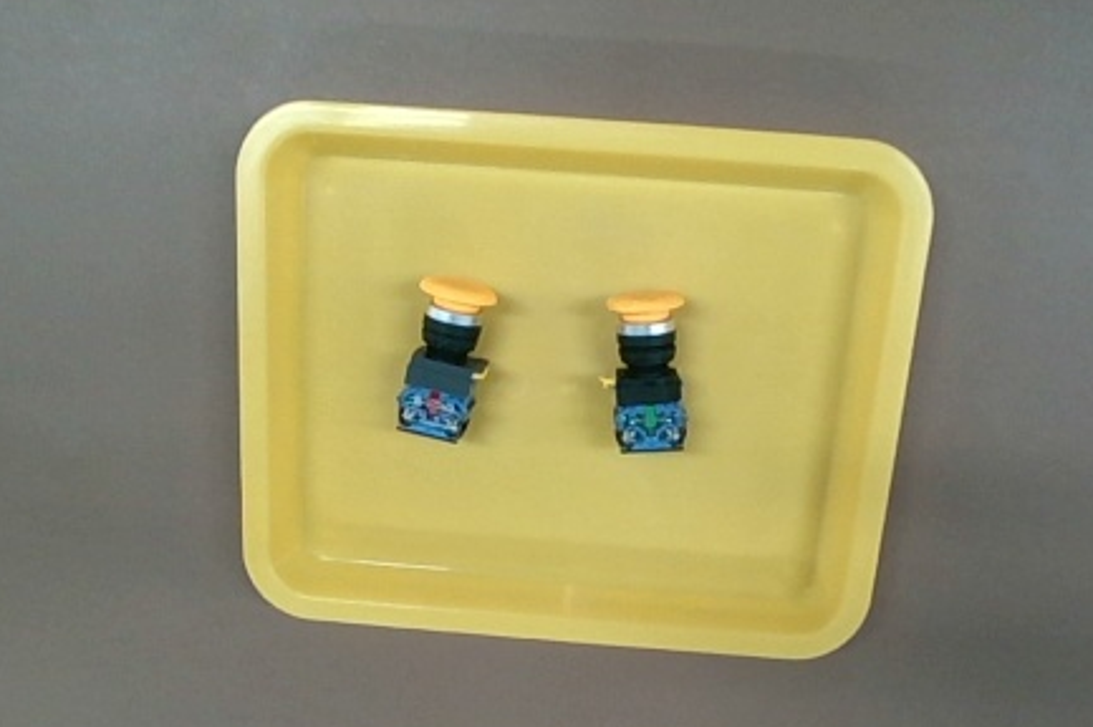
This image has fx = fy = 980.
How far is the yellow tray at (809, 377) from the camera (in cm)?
49.1
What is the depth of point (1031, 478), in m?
0.52
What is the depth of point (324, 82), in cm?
48.4
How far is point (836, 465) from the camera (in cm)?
52.0
